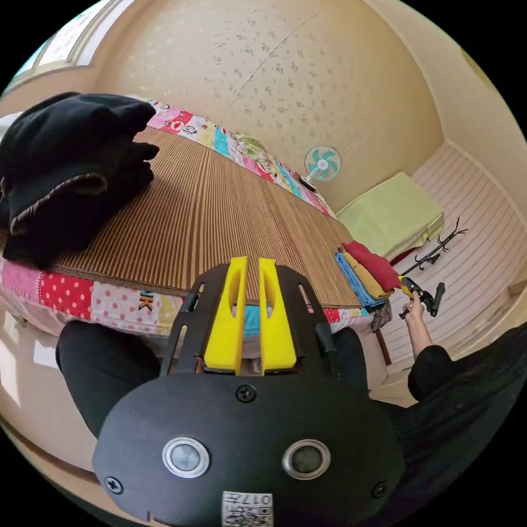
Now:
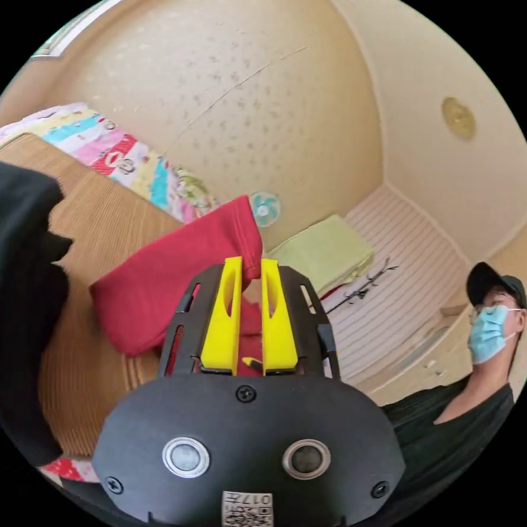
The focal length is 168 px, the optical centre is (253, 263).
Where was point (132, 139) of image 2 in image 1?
[188, 114]
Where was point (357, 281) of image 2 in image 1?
[429, 245]
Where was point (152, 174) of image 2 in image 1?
[213, 136]
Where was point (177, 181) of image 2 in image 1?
[236, 142]
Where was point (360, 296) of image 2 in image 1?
[431, 262]
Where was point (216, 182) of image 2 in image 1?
[273, 142]
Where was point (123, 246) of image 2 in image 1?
[193, 172]
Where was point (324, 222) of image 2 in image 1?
[390, 180]
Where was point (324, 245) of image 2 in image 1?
[392, 204]
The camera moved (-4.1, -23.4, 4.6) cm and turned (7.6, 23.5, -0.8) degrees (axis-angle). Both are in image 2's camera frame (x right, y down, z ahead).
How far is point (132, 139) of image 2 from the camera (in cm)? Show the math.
In image 1: (188, 114)
Lens distortion: too large to triangulate
Estimated depth ≈ 85.4 cm
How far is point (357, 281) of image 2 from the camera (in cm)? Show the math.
In image 1: (429, 245)
Lens distortion: too large to triangulate
Estimated depth ≈ 230.1 cm
